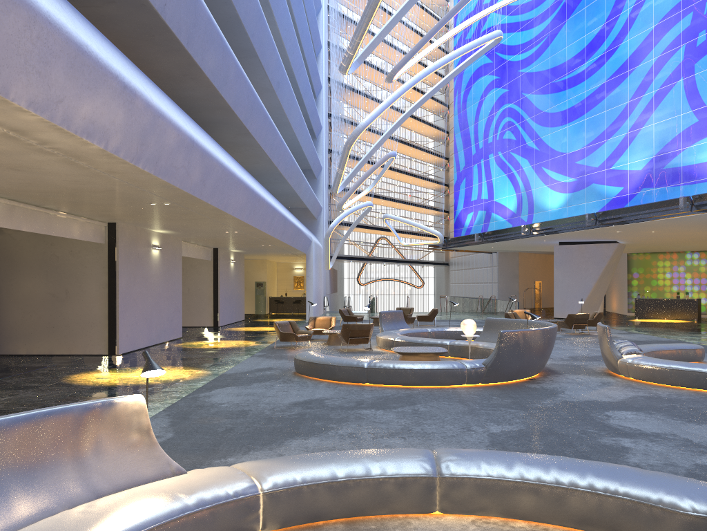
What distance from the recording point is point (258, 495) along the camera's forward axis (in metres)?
4.27

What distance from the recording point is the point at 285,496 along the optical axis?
4.37m

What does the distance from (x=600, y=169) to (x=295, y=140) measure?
14.6 m

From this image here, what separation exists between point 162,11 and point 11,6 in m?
4.93

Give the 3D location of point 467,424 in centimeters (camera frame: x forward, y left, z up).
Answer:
(784, -145, -177)

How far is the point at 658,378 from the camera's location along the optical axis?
10.8 meters

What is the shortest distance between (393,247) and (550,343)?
4018 centimetres

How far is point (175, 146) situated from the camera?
9504mm

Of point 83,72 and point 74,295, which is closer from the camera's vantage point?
point 83,72

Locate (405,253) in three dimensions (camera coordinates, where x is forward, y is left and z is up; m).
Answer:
(53.39, -4.55, 2.88)

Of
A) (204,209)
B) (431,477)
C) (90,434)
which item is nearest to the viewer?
(90,434)

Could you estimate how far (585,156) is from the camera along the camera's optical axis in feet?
91.7

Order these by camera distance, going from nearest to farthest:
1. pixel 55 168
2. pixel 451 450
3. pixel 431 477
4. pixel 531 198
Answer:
pixel 431 477 < pixel 451 450 < pixel 55 168 < pixel 531 198

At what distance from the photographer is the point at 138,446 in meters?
4.39

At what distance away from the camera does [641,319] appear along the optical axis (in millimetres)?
31569

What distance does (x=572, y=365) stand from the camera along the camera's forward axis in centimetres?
1361

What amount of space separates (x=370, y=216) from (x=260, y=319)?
19.1m

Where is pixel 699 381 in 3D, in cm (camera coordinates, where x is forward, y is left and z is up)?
(1020, -577, -158)

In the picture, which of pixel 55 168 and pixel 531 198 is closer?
pixel 55 168

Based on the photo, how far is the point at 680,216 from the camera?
2168cm

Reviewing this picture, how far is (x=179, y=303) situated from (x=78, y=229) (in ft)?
22.4

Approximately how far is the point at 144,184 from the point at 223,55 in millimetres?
4075
